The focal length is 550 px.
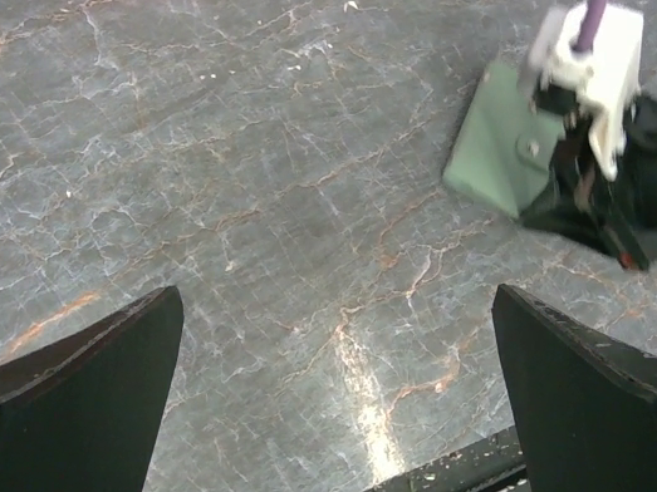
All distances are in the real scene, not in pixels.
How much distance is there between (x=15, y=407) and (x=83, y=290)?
27.0 cm

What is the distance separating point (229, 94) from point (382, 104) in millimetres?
111

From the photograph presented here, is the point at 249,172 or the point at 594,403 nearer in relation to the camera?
the point at 594,403

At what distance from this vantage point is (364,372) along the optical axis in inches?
14.08

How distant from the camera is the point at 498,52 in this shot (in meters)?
0.434

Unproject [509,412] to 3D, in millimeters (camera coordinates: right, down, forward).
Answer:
(126, 116, 378)

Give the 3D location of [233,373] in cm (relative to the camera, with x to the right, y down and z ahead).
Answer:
(-5.8, 7.8, 33.7)

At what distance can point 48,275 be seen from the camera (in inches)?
12.69

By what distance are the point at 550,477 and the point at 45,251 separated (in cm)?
30.4

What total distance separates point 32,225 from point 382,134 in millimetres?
235

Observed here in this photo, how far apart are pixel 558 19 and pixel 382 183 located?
0.544 feet

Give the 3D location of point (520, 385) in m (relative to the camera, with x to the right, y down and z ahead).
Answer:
(0.045, 0.033, 0.128)

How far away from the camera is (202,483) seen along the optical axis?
12.67 inches

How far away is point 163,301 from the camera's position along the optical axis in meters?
0.135

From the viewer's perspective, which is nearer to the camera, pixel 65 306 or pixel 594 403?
pixel 594 403

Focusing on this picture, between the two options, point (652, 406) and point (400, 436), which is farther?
point (400, 436)

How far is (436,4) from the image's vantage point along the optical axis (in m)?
0.428

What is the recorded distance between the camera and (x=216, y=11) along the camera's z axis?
14.94 inches

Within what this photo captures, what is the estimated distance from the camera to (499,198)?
16.04 inches

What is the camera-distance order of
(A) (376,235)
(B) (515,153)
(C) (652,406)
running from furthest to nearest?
1. (B) (515,153)
2. (A) (376,235)
3. (C) (652,406)

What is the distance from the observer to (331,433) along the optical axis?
1.133 feet

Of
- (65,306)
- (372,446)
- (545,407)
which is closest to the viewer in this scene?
(545,407)

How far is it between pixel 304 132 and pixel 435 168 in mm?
100
